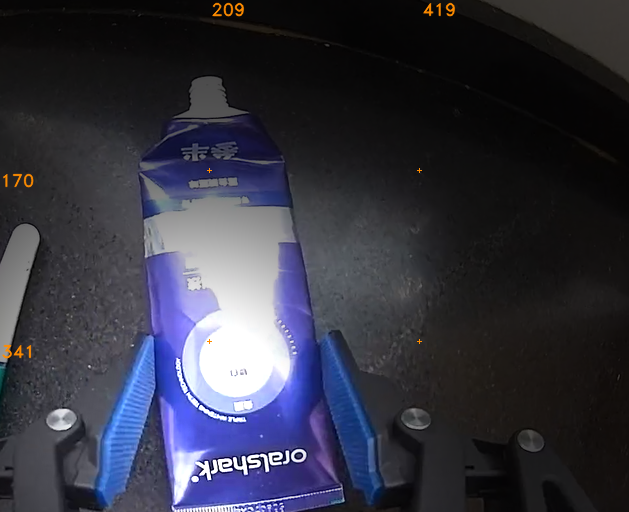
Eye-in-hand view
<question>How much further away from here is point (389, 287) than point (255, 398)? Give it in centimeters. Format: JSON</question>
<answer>{"value_cm": 5.5}</answer>
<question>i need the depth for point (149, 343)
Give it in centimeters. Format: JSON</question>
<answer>{"value_cm": 10.4}</answer>
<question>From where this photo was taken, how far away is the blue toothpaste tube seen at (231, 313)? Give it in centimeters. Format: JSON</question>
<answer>{"value_cm": 10.9}</answer>
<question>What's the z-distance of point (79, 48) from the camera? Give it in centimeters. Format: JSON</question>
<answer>{"value_cm": 18.4}</answer>
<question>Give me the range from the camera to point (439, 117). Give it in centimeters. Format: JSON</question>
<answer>{"value_cm": 19.3}</answer>
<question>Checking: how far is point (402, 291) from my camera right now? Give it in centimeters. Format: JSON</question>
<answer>{"value_cm": 16.0}</answer>
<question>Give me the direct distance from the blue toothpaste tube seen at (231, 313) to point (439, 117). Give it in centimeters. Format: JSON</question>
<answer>{"value_cm": 15.0}</answer>
